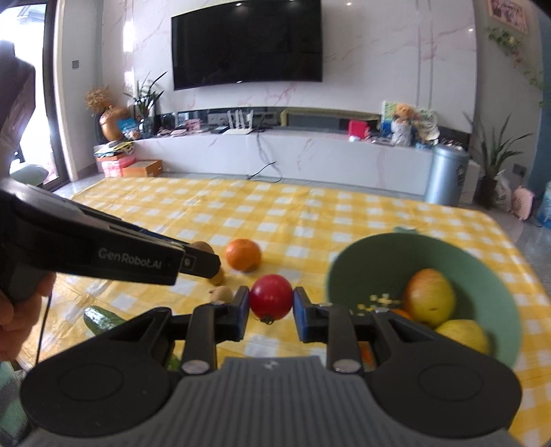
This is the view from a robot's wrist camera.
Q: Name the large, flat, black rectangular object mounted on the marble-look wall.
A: It is a television.
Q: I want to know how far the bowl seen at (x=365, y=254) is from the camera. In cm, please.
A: About 26.0 centimetres
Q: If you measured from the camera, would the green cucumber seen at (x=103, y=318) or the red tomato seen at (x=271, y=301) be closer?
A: The red tomato
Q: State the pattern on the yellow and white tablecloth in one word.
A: Checkered
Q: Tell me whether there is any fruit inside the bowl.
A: Yes, there is.
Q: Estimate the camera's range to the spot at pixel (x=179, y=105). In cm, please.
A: About 200.8 centimetres
